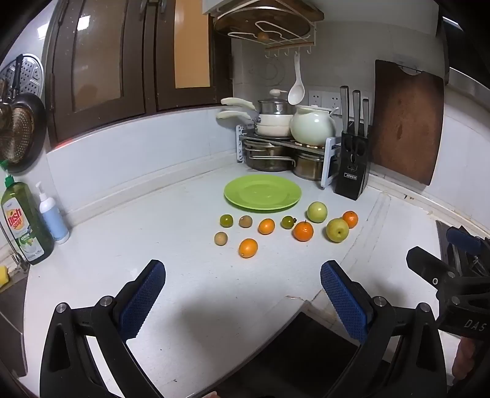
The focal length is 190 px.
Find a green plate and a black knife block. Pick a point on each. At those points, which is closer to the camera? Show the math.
Green plate: at (241, 192), depth ~ 55.7 cm
Black knife block: at (352, 159), depth ~ 47.8 cm
Comparison: 47.8 < 55.7
Closer: black knife block
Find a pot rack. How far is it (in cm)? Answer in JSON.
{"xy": [275, 143], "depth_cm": 63.1}
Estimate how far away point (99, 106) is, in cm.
41.7
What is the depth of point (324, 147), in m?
0.546
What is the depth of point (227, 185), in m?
0.567
